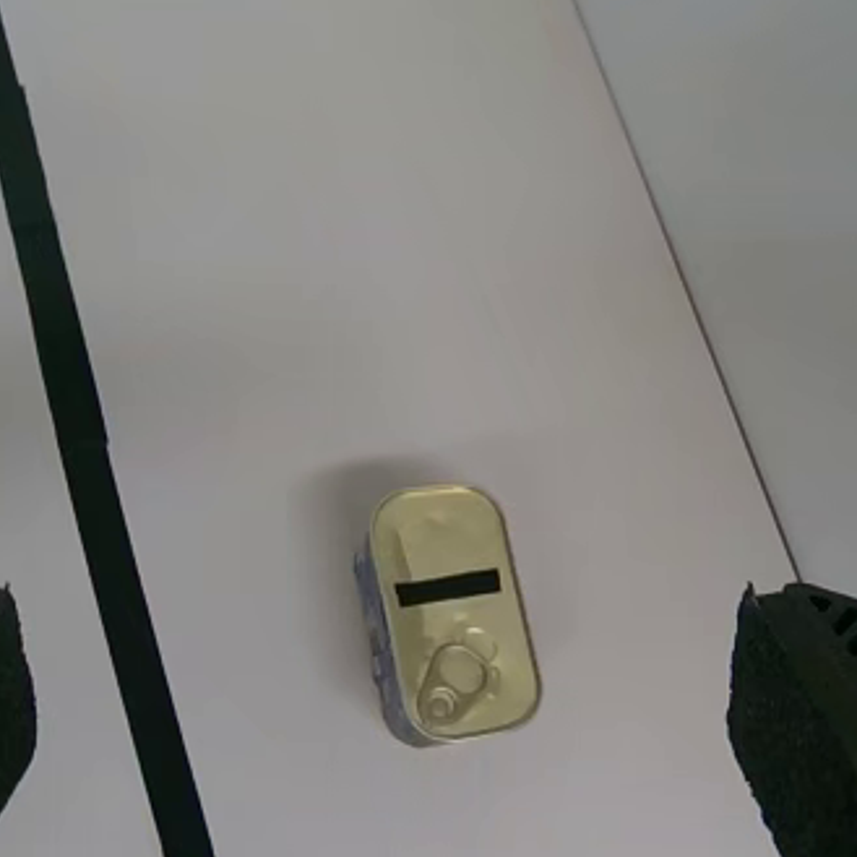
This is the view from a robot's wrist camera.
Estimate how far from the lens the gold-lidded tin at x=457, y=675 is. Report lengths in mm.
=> 393 mm
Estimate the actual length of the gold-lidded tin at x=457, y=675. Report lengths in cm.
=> 9.9 cm
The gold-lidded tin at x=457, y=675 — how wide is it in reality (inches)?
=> 2.3 in
